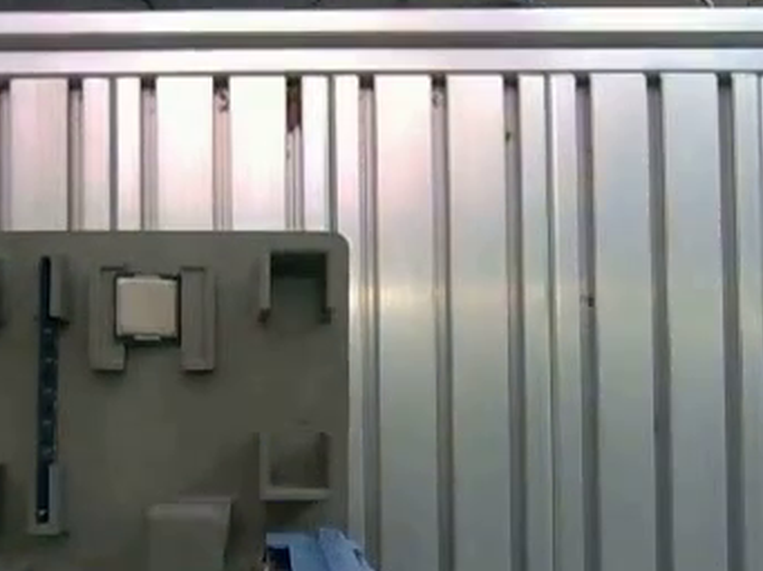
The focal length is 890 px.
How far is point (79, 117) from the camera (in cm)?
48.9
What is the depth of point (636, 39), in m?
0.49
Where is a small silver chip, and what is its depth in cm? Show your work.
Location: (146, 301)
Edge pixels: (147, 276), (147, 339)
Span in the image = 339 - 276 = 63 px
Physical span ≈ 3.3 cm
Depth = focal length × physical span / span in the image = 890 × 3.3 / 63 = 46.6 cm
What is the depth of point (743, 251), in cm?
48.6
